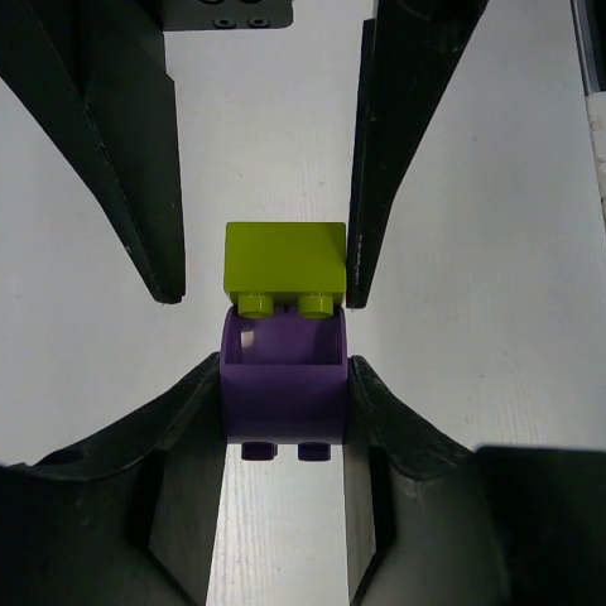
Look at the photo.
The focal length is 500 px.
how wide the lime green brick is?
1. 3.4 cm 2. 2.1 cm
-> 2
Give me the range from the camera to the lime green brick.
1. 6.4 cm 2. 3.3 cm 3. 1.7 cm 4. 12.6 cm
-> 4
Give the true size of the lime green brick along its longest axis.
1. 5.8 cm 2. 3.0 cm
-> 2
